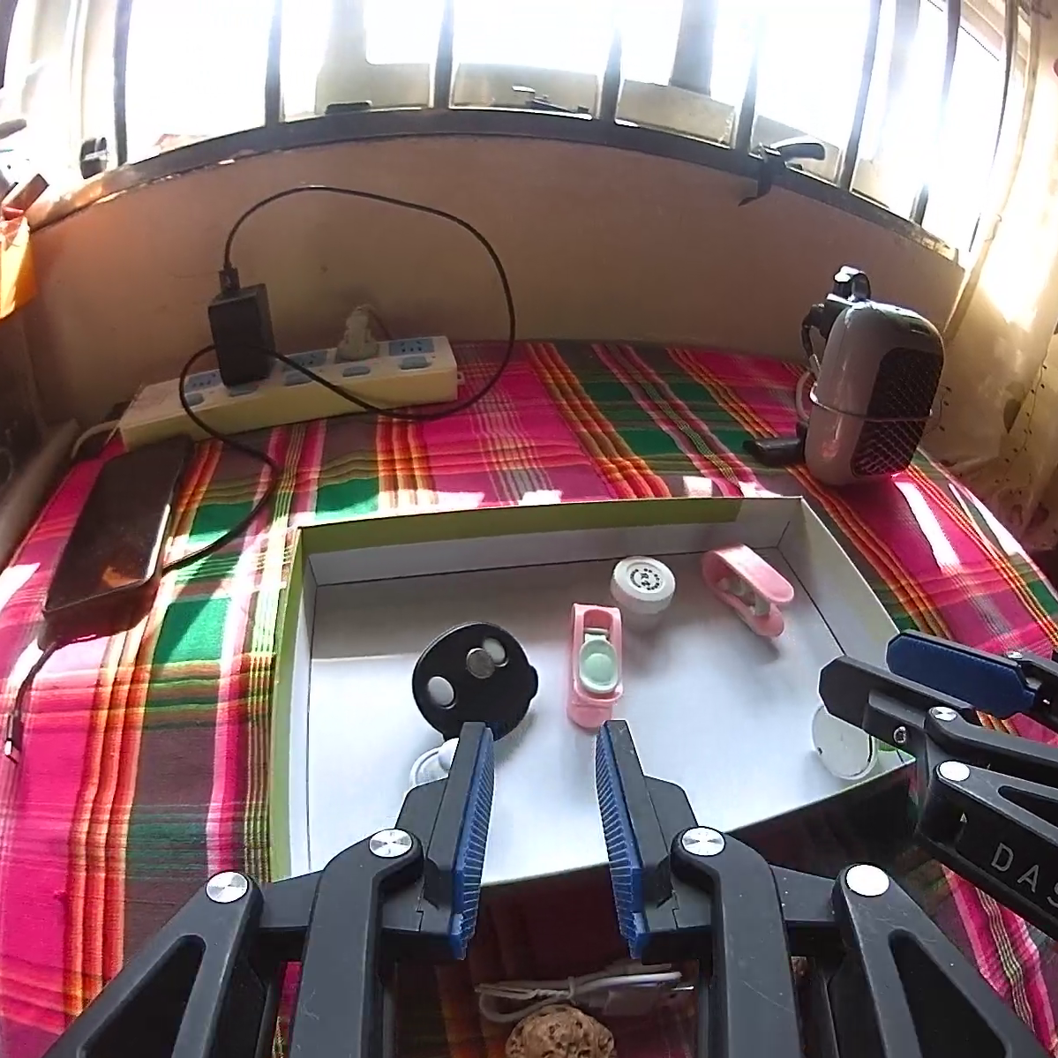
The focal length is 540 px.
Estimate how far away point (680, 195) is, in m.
0.379
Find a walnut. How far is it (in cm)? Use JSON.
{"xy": [560, 1051], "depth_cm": 10.0}
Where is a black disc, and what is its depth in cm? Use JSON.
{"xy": [474, 678], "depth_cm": 18.3}
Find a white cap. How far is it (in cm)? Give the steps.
Location: (641, 583)
Edge pixels: (611, 582), (674, 588)
Apparent size = sqrt((674 - 611)^2 + (588 - 582)^2) = 63 px
True size ≈ 2.7 cm
Depth = focal length * true size / apparent size = 540 * 2.7 / 63 = 23.1 cm
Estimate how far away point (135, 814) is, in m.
0.149
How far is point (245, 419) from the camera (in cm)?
31.9
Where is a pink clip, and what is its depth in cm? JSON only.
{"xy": [747, 589], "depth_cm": 22.8}
